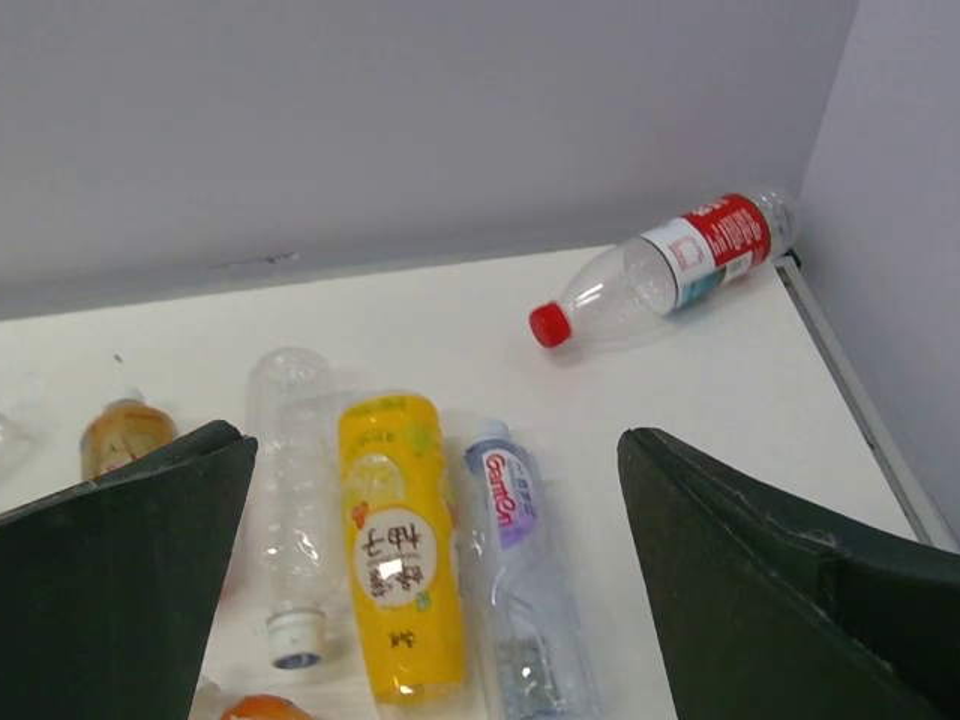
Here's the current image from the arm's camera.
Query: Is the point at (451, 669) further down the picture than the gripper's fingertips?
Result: Yes.
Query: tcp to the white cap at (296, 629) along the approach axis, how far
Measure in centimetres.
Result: 2.9 cm.
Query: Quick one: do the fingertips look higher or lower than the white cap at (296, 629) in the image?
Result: Higher.
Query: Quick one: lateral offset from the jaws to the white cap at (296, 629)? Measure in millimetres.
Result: 77 mm left.
